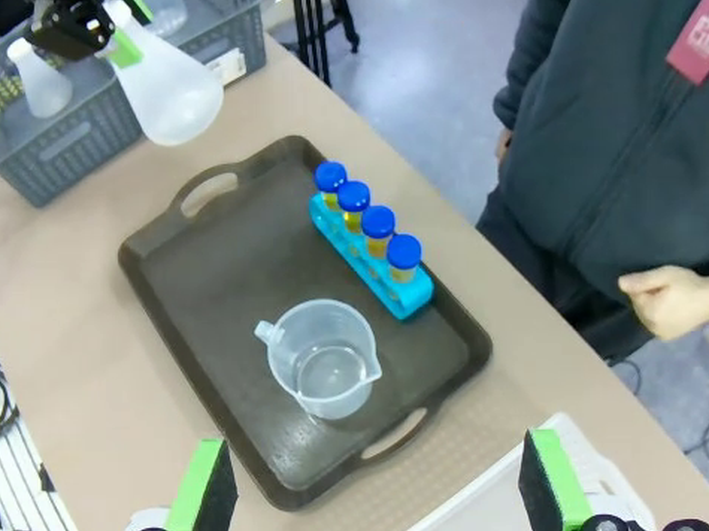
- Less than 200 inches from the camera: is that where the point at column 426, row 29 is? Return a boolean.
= True
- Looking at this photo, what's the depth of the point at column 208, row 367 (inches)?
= 23.1
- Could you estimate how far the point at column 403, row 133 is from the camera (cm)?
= 188.8
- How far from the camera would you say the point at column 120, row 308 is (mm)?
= 631
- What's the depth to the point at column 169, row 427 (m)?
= 0.563
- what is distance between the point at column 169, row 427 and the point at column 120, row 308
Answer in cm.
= 16.8
